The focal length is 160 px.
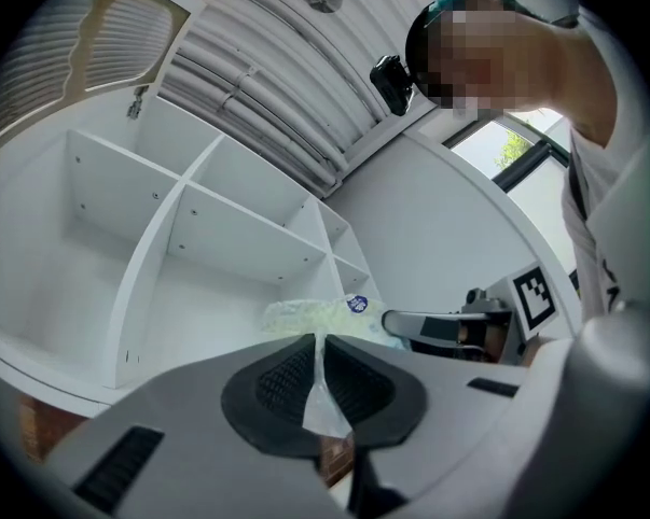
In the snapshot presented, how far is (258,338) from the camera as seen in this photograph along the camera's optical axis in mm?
431

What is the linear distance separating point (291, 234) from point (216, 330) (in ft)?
1.044

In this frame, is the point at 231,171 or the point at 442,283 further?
the point at 442,283

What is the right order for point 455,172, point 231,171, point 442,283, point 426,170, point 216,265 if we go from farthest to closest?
point 426,170, point 455,172, point 442,283, point 231,171, point 216,265

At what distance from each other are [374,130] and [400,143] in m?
0.294

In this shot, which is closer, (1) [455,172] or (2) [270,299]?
(2) [270,299]

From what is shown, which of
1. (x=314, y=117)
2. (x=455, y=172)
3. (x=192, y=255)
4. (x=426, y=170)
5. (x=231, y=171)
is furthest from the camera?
(x=314, y=117)

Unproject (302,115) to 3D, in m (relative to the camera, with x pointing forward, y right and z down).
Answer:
(1.102, -0.182, -1.233)

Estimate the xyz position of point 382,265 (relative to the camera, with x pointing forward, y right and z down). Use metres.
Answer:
(1.024, 0.370, 0.039)

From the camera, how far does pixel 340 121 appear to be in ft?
4.027

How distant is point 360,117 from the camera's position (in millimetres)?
1234

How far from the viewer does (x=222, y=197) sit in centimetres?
27.0

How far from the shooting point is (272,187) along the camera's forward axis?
58.9 centimetres

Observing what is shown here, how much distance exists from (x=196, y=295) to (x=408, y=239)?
1.073 m

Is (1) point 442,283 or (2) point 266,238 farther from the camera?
(1) point 442,283

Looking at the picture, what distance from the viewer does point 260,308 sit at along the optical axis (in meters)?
0.488

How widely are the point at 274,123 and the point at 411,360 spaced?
1.358 m

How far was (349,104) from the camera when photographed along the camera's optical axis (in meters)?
1.117

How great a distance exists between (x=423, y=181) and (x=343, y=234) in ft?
2.411

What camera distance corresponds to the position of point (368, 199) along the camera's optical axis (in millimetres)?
1267

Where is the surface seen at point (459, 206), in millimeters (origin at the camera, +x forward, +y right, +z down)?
(791, 807, -312)

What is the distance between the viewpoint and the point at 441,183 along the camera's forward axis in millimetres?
897

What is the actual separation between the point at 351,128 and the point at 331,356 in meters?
1.822
